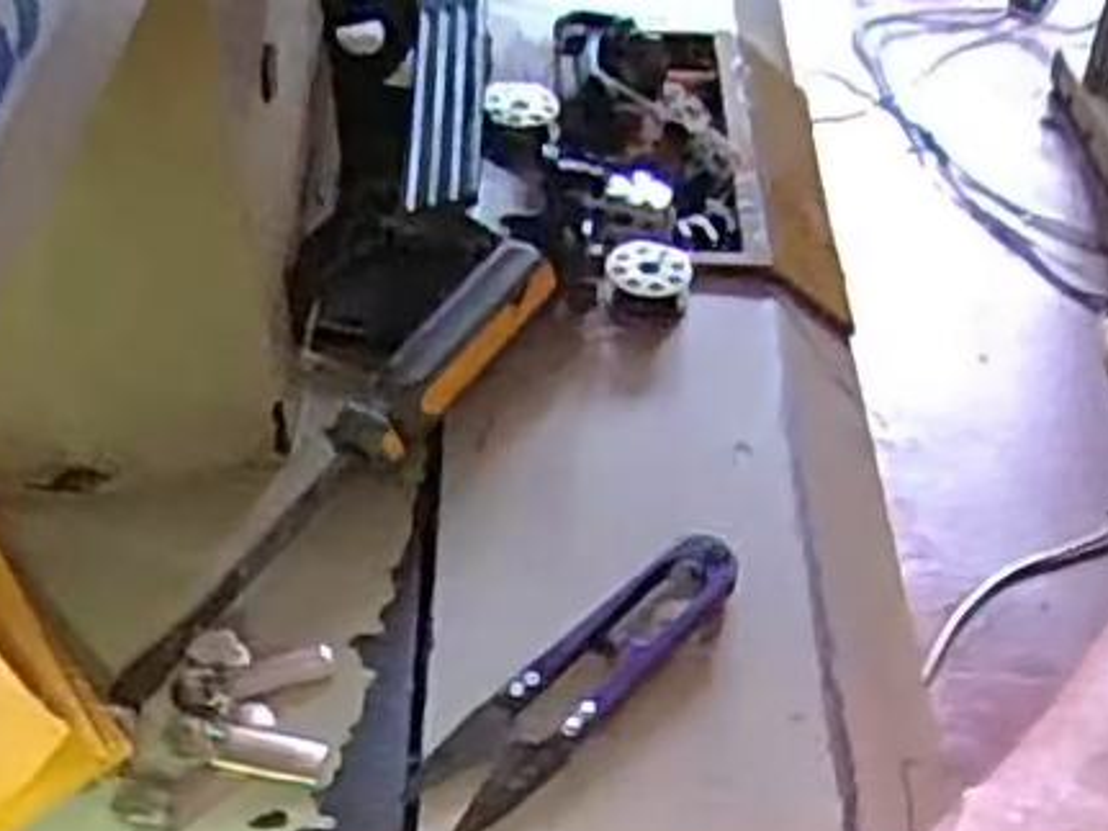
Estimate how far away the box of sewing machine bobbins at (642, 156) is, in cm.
49.2
